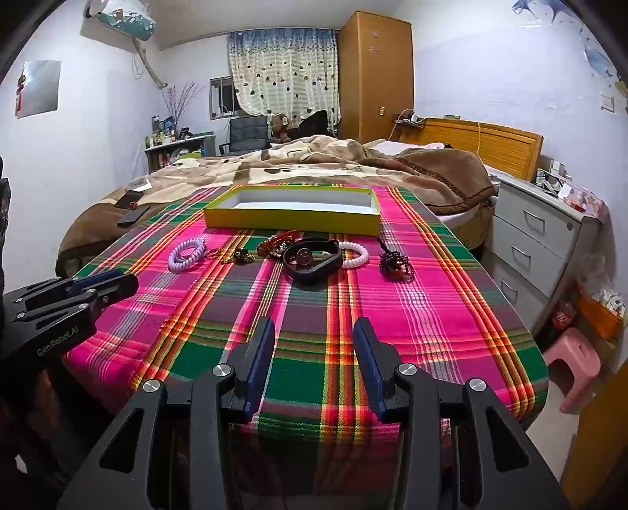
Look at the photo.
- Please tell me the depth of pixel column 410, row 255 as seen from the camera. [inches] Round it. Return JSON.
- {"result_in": 12}
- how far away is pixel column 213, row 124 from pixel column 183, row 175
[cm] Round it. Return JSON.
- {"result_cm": 185}
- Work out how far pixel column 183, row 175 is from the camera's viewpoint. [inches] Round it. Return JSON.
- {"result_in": 42}
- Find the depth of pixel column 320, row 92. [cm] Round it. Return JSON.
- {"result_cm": 233}
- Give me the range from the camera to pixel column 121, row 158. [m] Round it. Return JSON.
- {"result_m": 1.55}
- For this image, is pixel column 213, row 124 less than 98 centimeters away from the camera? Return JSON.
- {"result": false}
